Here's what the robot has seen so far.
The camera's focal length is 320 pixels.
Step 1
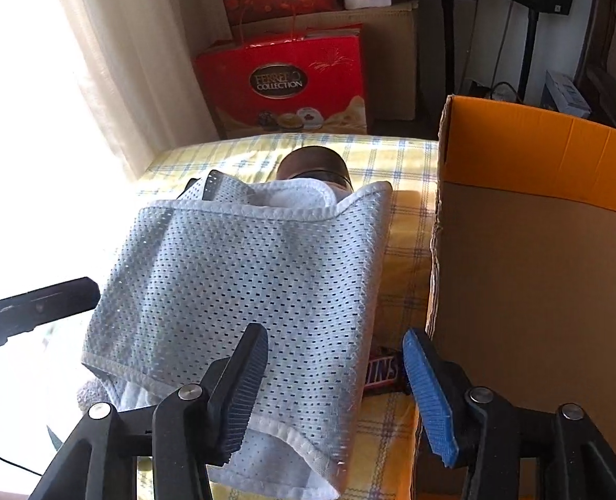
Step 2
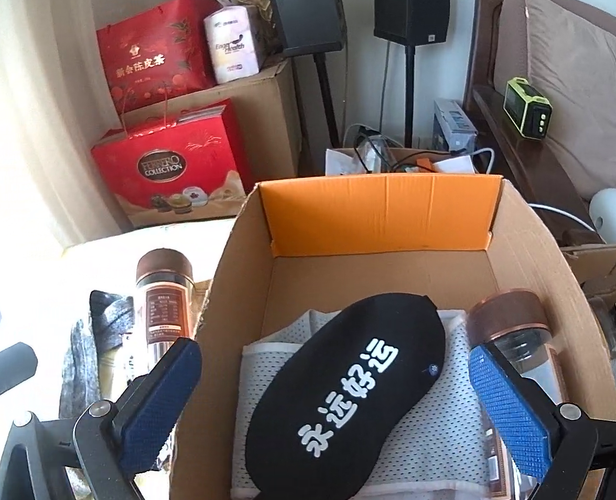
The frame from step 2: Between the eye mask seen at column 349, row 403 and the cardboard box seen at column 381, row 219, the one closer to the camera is the eye mask.
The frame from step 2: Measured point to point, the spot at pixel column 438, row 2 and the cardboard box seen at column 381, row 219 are 66.2 cm apart.
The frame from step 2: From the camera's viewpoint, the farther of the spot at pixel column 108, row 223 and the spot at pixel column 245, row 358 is the spot at pixel column 108, row 223.
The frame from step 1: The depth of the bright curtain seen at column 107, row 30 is 28.5 cm.
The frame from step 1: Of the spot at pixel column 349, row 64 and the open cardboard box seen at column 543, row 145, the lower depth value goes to the open cardboard box seen at column 543, row 145.
